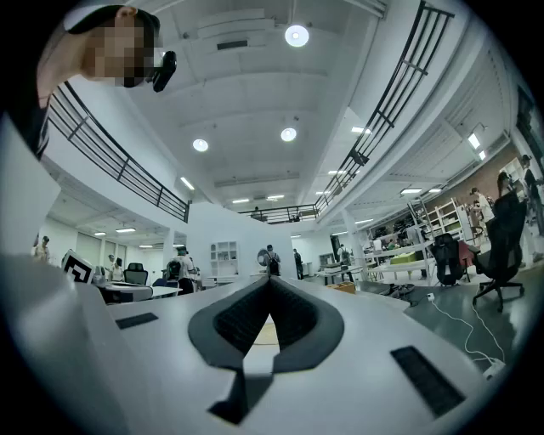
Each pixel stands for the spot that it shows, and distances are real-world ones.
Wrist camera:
[request] What is the Euclidean distance between pixel [212, 121] and pixel [263, 134]? Round it.
[reply] about 2.1 meters
[request] What is the Euclidean distance between pixel [188, 223] and pixel [336, 165]? Round it.
[reply] about 7.8 meters
[request] What is the Euclidean distance between pixel [270, 235] and pixel [250, 176]? Round it.
[reply] about 4.3 meters
[request] Let me know the depth of pixel [270, 235]. Round it.
[reply] about 4.6 meters
[request] What's the distance to pixel [336, 265] from the camera position? Round it.
[reply] about 2.0 meters
[request] Please tell me the depth of pixel [263, 134] as seen from the camera. Round it.
[reply] about 4.9 meters
[request] how far away is pixel [188, 223] from the camera in this shot
Round it.
[reply] about 4.6 meters
[request] depth check: pixel [212, 121] vs pixel [336, 165], which is farther
[reply] pixel [336, 165]
